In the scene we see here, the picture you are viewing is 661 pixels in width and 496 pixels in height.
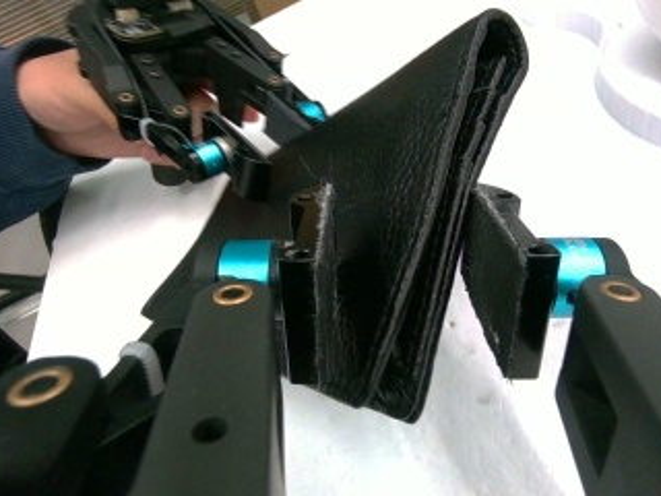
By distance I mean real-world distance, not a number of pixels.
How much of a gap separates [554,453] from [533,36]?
0.27 metres

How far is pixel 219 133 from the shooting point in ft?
0.64

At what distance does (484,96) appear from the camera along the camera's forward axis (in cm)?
10.3

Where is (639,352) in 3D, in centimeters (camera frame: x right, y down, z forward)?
(4.2, 1.4, 5.8)

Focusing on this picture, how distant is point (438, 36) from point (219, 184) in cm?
20.3

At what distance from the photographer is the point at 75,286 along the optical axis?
29.0cm

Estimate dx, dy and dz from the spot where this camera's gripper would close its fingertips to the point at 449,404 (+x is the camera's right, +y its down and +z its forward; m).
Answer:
(0.023, 0.046, 0.037)

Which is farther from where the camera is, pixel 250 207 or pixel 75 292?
pixel 75 292

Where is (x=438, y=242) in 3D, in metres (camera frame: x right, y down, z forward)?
(0.025, -0.001, 0.102)

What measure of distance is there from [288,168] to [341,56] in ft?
0.80

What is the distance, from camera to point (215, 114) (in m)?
0.20

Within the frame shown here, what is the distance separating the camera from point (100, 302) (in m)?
0.27

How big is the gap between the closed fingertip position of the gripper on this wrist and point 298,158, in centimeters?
8.3

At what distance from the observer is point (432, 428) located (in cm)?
14.5

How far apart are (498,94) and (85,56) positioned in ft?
0.62

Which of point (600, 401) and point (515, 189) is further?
point (515, 189)

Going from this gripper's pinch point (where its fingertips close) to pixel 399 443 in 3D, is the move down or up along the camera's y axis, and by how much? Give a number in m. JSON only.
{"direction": "down", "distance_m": 0.058}

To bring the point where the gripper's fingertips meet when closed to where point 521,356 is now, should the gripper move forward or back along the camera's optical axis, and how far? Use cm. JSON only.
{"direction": "back", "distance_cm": 2.6}

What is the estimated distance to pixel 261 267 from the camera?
0.09 metres

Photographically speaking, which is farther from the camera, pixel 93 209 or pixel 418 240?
pixel 93 209

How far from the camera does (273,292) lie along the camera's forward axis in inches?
3.04

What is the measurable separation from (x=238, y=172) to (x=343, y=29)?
30.1cm

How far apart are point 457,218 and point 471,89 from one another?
31mm

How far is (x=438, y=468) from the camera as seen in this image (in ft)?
0.45

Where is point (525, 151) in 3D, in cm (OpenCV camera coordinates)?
(9.8, -4.8, 21.8)

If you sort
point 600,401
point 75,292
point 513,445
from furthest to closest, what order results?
point 75,292 → point 513,445 → point 600,401

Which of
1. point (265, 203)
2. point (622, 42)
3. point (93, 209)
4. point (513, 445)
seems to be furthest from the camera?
point (93, 209)
